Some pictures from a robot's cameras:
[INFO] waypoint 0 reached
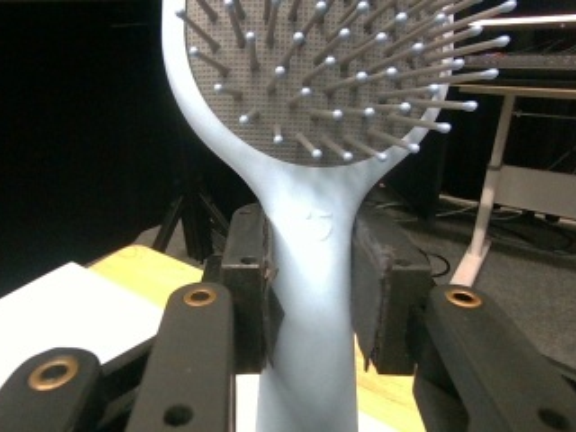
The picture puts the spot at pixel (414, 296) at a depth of 0.074 metres.
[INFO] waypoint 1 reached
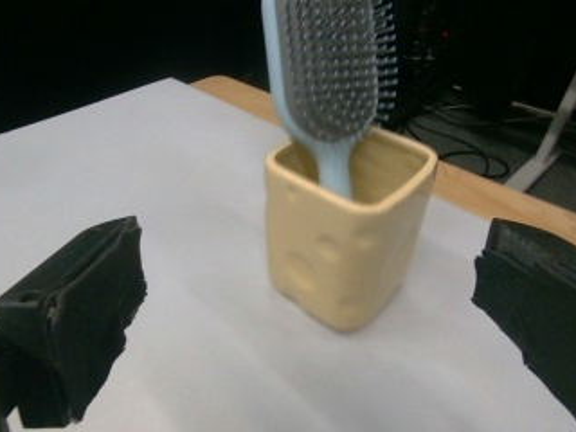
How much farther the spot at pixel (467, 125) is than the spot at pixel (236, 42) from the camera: 0.499 metres.
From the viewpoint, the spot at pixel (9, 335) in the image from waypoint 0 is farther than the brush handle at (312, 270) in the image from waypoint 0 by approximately 0.296 metres.
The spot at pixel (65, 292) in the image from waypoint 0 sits 0.446 metres from the camera.
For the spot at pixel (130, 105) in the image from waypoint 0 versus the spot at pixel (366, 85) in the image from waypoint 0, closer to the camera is the spot at pixel (366, 85) in the image from waypoint 0.
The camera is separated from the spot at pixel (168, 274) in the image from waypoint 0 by 0.505 metres.
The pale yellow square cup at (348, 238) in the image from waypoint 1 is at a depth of 0.208 metres.
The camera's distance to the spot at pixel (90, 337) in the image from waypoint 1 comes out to 0.069 metres.
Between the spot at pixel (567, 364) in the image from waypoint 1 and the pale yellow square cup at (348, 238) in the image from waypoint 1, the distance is 0.140 metres.
